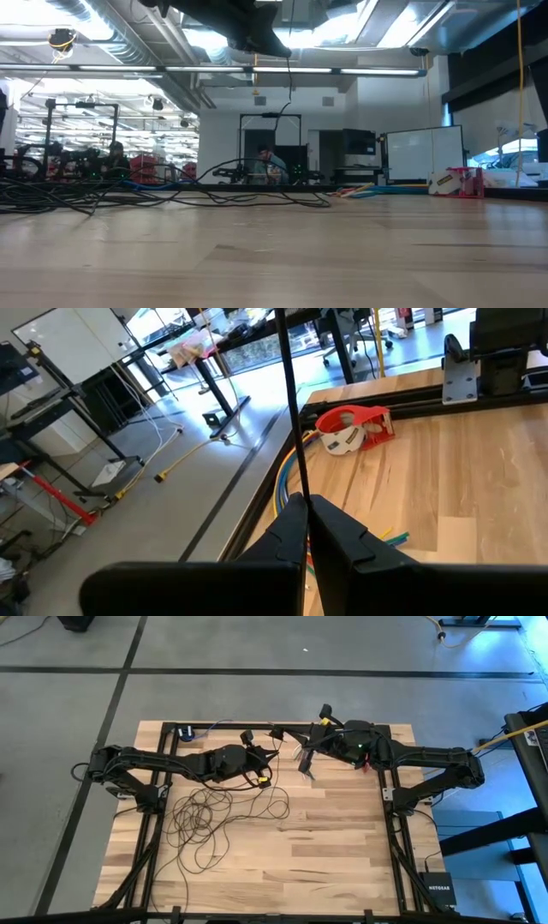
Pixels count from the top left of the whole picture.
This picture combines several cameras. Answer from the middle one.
1. Which one's further back, the spot at x=22, y=474 or the red tape dispenser near x=351, y=430?
spot at x=22, y=474
2. Which one's further back, the spot at x=120, y=425 or the spot at x=133, y=498?
spot at x=120, y=425
3. Which one's further back, the spot at x=38, y=564 or the spot at x=44, y=323?
spot at x=44, y=323
4. what is distance of the spot at x=185, y=335 to the camera
Use meters. Number only.
2.25
5. Distance of the spot at x=29, y=503 from the lens? Use meters. Number only.
2.56
